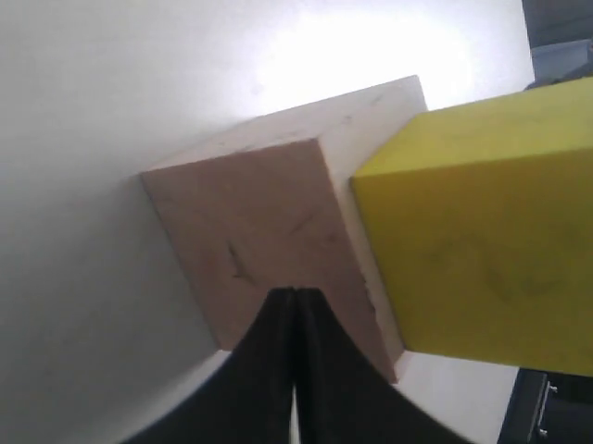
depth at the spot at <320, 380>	0.08 metres
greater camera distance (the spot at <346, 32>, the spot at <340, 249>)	the spot at <346, 32>
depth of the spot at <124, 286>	0.16 metres
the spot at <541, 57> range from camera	1.99 metres
